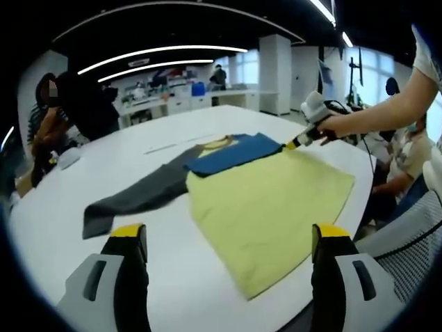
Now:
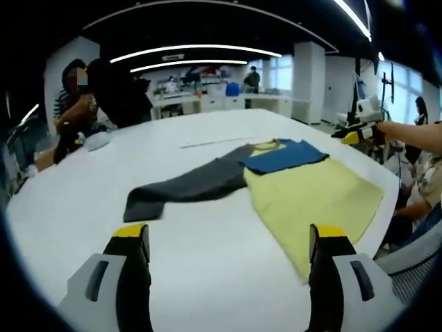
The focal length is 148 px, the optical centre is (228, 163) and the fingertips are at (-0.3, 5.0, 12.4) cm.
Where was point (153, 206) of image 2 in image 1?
[105, 221]
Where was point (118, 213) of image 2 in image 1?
[78, 231]
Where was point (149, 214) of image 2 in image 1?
[101, 229]
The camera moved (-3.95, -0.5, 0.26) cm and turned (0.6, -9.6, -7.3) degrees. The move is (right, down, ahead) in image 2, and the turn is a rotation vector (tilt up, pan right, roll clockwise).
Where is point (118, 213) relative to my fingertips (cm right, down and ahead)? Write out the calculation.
Same point in image 1: (78, 231)
Lens distortion: too large to triangulate
Estimated depth ≈ 23.2 cm
Right of the camera ≈ -23.0 cm
Down from the camera ≈ 10.3 cm
Offset = (right, down, depth) - fingertips = (-23.0, 10.3, 23.2) - (-0.3, 5.0, 12.4) = (-22.7, 5.3, 10.8) cm
Is that point where the fingertips would close? no
